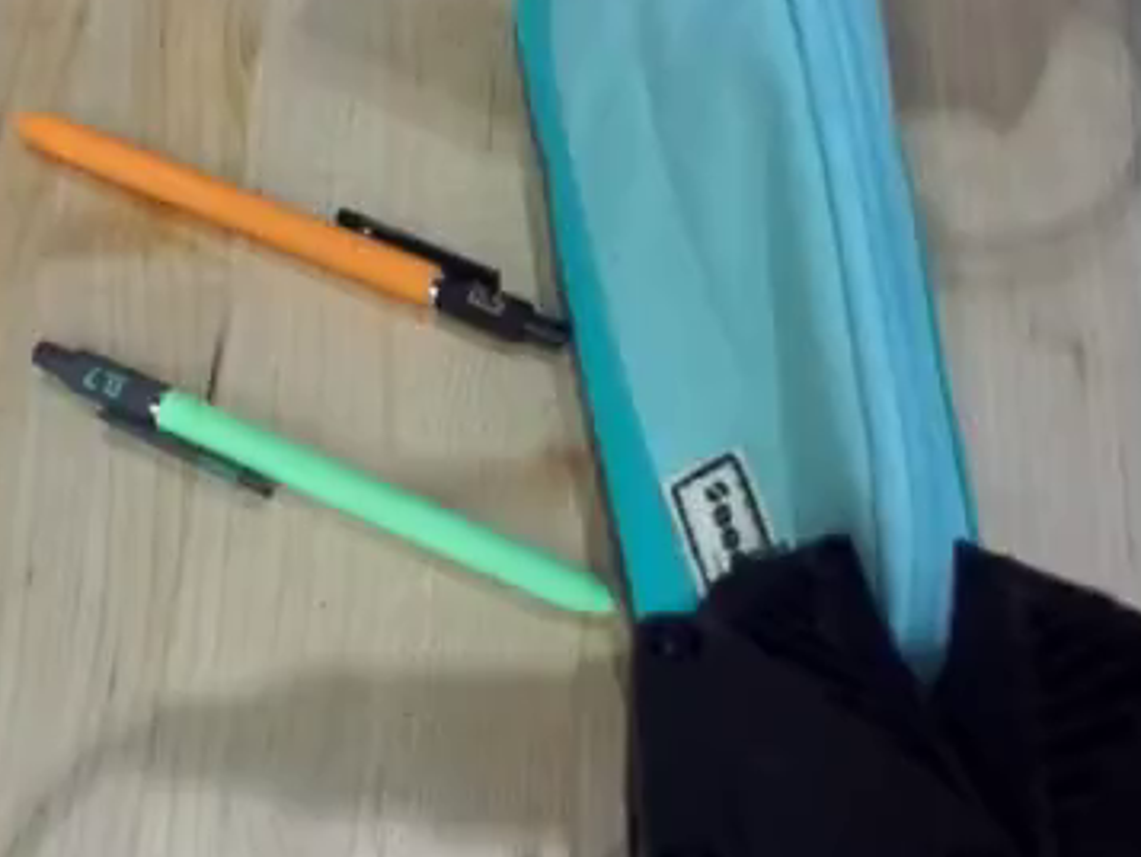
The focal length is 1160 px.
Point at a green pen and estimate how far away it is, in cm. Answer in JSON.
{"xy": [241, 452], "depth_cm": 26.4}
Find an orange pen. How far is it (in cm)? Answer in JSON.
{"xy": [369, 251], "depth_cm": 27.9}
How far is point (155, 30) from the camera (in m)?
0.304
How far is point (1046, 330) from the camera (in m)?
0.290
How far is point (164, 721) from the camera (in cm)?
25.4
